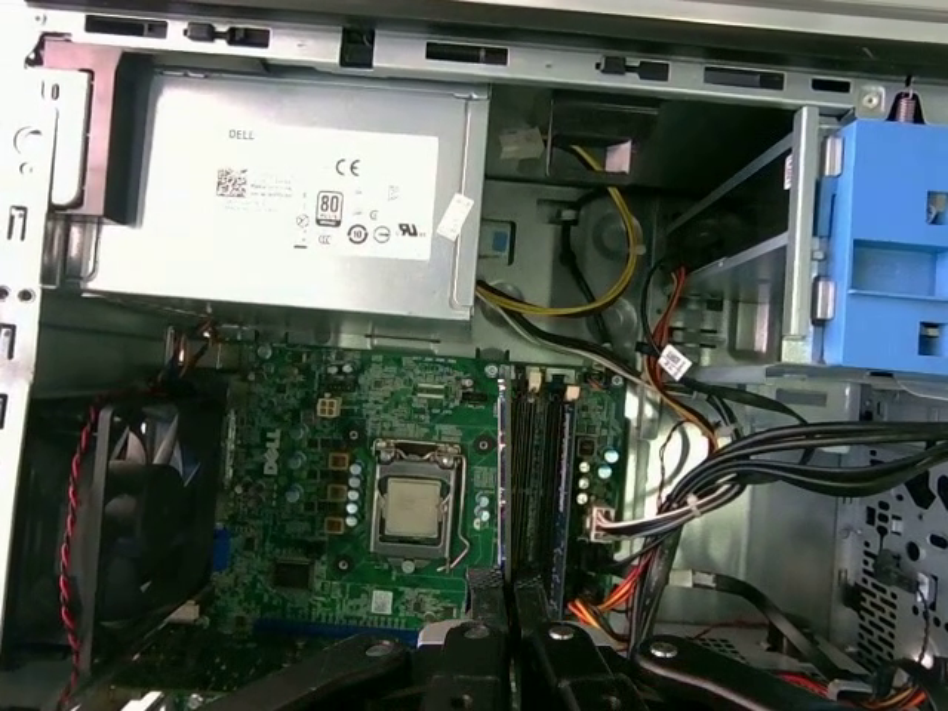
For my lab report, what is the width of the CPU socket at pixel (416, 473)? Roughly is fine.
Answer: 4 centimeters.
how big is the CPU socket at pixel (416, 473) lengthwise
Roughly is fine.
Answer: 7 centimeters.
